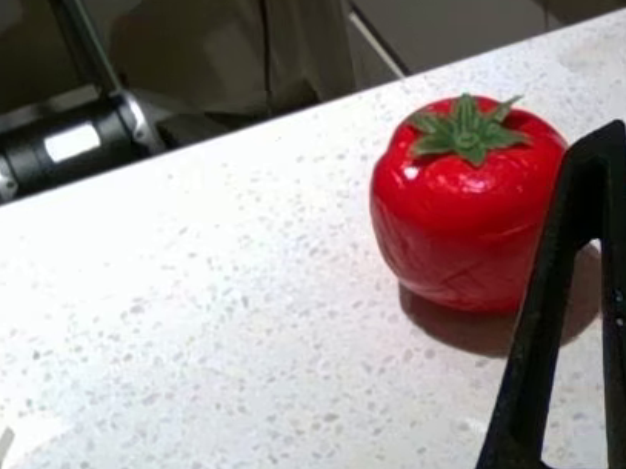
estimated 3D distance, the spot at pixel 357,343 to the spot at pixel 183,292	8 centimetres
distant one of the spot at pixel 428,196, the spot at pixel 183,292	the spot at pixel 183,292
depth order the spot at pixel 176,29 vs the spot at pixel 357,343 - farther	the spot at pixel 176,29
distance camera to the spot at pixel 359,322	38 centimetres
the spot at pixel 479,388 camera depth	34 centimetres
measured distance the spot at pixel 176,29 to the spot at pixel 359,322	144 centimetres
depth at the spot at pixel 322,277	40 centimetres
